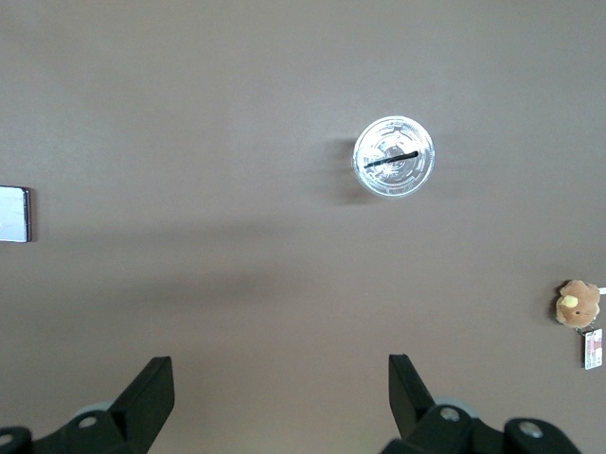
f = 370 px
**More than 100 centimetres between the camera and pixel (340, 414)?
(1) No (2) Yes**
(1)

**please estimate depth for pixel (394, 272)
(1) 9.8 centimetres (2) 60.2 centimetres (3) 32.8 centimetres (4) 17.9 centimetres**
(2)

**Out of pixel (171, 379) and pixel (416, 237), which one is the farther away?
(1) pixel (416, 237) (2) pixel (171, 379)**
(1)

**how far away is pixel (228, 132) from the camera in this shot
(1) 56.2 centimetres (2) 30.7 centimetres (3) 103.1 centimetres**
(1)

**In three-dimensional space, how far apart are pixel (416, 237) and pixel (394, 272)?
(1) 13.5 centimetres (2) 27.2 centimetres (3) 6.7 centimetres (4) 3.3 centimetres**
(3)

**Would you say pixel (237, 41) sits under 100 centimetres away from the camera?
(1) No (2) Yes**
(2)

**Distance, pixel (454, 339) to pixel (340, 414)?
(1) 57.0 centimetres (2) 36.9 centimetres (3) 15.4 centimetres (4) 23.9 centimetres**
(4)

